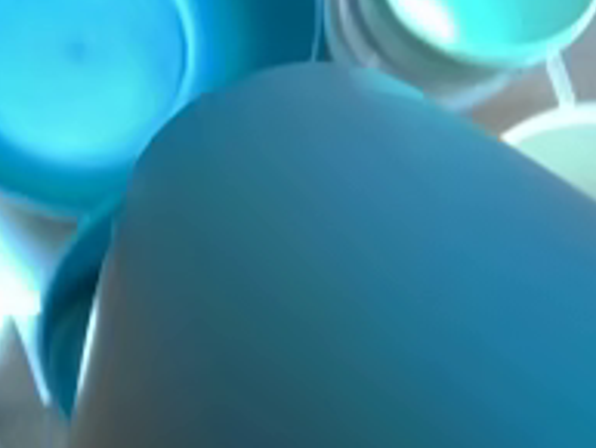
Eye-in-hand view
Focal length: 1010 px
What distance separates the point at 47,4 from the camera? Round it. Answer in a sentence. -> The point at 47,4 appears at a camera distance of 17 inches.
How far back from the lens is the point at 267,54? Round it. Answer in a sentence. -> The z-distance from the camera to the point at 267,54 is 17 inches.
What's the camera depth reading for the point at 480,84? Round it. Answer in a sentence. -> Measured from the camera, the point at 480,84 is 15 inches away.
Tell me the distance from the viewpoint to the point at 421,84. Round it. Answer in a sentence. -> In this image, the depth of the point at 421,84 is roughly 15 inches.
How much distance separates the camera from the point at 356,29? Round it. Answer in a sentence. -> From the viewpoint of this photo, the point at 356,29 is 15 inches away.
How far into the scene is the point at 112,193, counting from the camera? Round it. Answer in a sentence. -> The point at 112,193 has a depth from the camera of 16 inches.
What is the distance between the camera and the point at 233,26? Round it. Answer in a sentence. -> The z-distance from the camera to the point at 233,26 is 17 inches.
